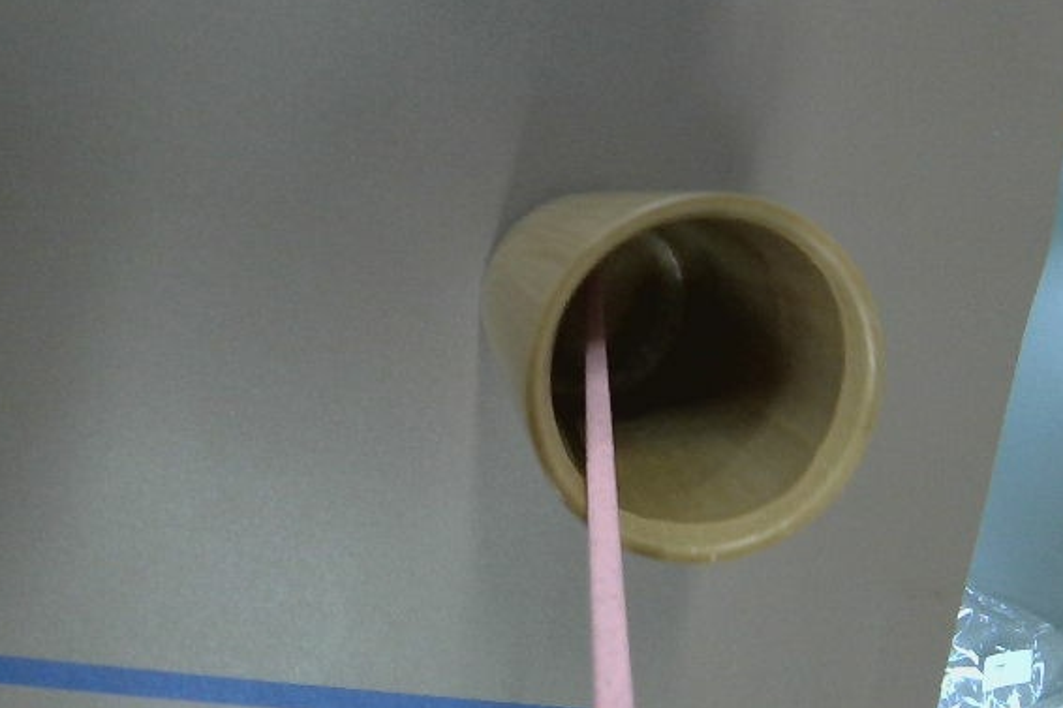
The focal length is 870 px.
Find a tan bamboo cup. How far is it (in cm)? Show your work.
Position in the image: (823, 466)
Edge pixels: (531, 426), (864, 289)
Apparent size = √((864 − 531)² + (426 − 289)²) = 360 px
Actual size ≈ 8.8 cm
Distance = focal length × actual size ÷ apparent size = 870 × 8.8 ÷ 360 = 21.3 cm
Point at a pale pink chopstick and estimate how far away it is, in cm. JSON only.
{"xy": [607, 558], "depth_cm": 16.8}
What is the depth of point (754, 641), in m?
0.343
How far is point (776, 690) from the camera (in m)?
0.347
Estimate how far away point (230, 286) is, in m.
0.294
